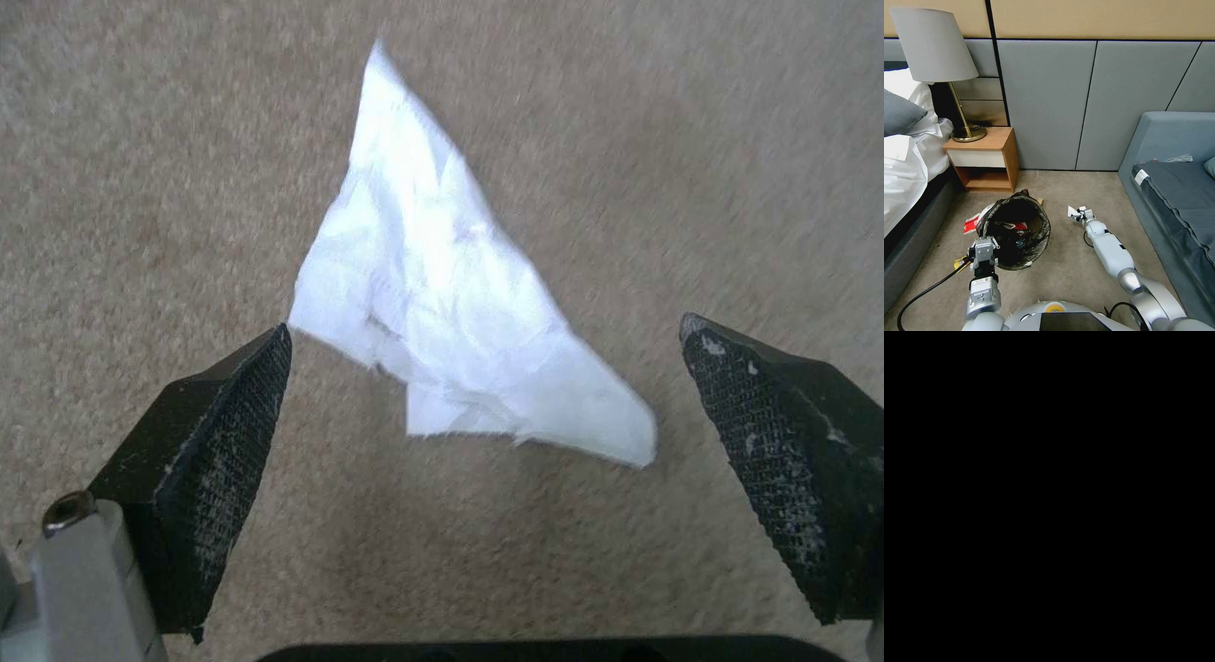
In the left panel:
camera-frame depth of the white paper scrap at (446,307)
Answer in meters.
0.178 m
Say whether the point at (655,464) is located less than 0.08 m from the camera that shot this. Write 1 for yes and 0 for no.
0
